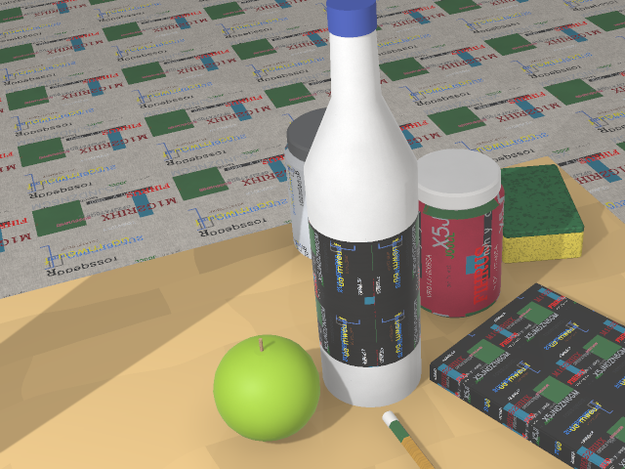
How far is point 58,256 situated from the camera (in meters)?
2.110

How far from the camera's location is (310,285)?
0.867 metres

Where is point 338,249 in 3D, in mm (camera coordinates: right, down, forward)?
(17, 10, 664)

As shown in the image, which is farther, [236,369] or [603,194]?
[603,194]

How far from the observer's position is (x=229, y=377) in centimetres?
68.9

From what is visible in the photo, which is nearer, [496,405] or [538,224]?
[496,405]

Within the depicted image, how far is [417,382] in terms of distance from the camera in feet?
2.475

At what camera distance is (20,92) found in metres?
2.780

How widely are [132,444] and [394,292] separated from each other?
223 mm

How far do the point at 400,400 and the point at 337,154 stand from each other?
0.212 m

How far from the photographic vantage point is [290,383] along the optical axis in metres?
0.683

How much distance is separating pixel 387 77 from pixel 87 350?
1.972 m

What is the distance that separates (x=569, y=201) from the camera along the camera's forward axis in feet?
2.897

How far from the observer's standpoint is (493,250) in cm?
78.5

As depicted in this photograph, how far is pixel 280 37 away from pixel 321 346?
231.1cm

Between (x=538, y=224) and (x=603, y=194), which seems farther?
(x=603, y=194)

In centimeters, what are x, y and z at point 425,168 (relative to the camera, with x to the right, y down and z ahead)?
(8.8, -5.1, 78.0)

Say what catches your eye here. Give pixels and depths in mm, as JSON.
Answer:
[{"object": "bottle", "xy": [363, 225], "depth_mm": 648}]
